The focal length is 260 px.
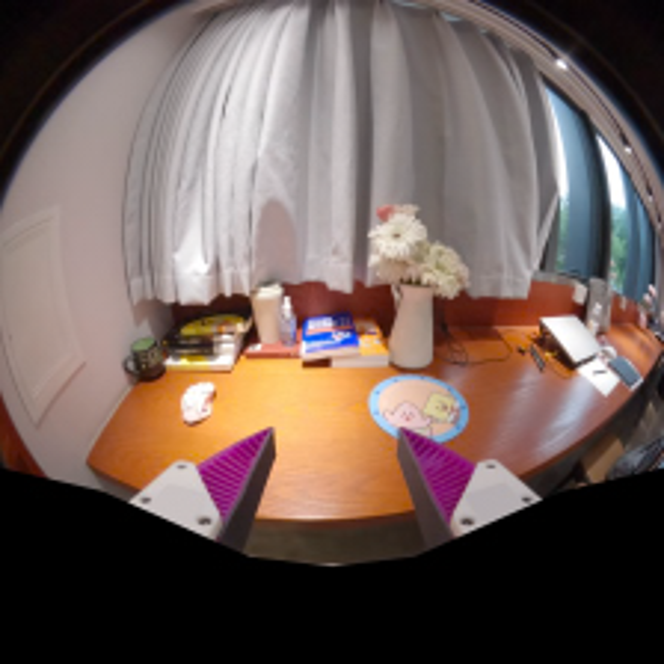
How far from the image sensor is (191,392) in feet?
1.61

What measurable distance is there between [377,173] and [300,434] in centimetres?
61.2

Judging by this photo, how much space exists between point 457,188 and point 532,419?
2.087ft

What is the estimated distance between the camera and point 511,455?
0.35 meters

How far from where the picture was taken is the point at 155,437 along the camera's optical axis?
0.40m

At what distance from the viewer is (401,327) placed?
622 millimetres

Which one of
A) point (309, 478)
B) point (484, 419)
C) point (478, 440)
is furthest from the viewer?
point (484, 419)

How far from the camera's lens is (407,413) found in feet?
1.60

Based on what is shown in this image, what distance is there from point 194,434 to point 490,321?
3.258 feet

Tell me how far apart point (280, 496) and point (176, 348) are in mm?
515

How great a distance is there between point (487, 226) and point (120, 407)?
1.07 metres

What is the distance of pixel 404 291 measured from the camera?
0.59m

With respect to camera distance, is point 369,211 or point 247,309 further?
point 247,309

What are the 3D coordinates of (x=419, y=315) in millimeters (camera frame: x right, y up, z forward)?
(207, 37, 594)

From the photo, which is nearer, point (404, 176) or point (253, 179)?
point (253, 179)

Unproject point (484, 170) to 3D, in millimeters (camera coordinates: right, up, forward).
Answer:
(416, 440, 510)

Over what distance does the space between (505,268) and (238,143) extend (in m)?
0.78

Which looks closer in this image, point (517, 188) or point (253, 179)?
point (253, 179)

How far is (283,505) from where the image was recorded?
31.3 cm

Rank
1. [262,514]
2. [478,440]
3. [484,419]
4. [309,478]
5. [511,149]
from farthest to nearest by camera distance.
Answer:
[511,149]
[484,419]
[478,440]
[309,478]
[262,514]

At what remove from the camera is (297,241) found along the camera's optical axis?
0.65 meters

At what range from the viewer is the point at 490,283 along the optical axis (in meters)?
0.63

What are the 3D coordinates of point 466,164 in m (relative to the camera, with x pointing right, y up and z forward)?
(0.376, 0.466, 0.537)
